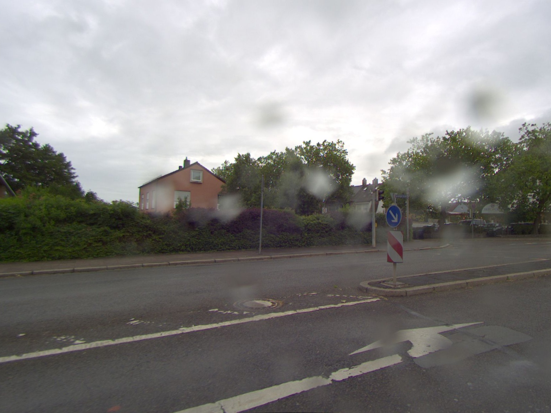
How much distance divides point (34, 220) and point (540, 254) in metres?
17.5

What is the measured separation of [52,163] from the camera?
5162 cm

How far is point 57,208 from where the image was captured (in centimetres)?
1257

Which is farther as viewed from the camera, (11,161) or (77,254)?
(11,161)

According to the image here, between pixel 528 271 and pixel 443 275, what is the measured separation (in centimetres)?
295

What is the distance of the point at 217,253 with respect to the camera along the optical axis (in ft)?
42.8

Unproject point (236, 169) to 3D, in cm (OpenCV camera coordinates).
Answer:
(-444, -405, 3928)

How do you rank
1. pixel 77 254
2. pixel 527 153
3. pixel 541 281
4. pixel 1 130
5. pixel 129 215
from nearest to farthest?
pixel 541 281 → pixel 77 254 → pixel 129 215 → pixel 527 153 → pixel 1 130

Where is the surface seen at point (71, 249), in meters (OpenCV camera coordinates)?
(-7.09, 1.46, 12.29)

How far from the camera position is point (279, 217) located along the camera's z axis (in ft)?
54.5

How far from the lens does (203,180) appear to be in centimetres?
4433

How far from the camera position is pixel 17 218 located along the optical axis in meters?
11.8

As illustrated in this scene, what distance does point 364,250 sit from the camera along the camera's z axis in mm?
6594

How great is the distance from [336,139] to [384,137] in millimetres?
52365

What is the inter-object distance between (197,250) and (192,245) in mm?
594

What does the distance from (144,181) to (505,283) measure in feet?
156

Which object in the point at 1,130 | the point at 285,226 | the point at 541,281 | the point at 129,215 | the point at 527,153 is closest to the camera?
the point at 541,281

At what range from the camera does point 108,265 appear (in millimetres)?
10416

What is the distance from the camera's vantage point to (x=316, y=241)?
57.8 ft

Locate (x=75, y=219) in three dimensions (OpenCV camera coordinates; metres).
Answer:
(-7.41, 0.46, 13.09)

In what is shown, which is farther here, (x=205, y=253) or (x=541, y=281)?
(x=205, y=253)

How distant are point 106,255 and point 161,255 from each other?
1864mm

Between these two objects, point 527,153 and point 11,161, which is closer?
point 527,153
